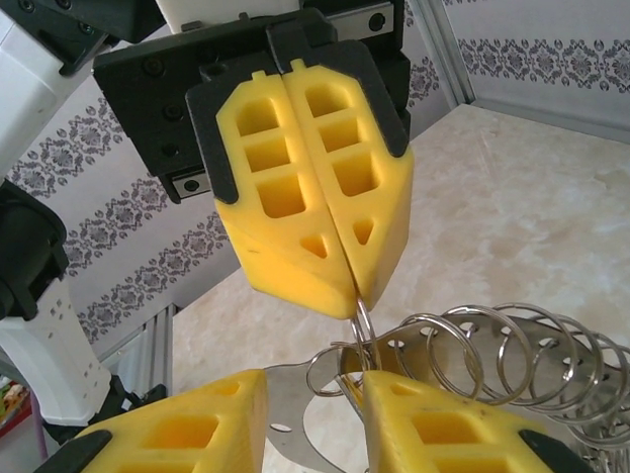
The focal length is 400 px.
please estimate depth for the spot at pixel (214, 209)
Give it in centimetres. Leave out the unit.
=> 77
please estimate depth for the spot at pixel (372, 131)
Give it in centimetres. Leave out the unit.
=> 10
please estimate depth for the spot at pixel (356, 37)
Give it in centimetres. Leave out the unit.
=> 14
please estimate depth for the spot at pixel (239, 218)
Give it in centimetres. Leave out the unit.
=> 9
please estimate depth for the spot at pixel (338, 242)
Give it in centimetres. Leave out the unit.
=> 9
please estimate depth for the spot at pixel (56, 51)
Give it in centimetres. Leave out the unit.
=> 19
